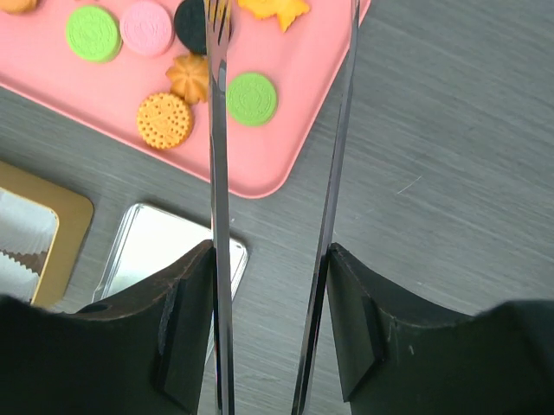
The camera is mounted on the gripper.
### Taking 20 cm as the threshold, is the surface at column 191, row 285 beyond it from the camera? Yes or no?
no

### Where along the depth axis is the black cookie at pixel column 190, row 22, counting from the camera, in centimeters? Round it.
28 cm

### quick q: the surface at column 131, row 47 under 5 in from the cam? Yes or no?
no

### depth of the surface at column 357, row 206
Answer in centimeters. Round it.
31 cm

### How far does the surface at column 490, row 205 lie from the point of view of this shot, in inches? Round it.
12 in

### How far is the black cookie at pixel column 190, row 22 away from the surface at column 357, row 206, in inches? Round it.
8 in

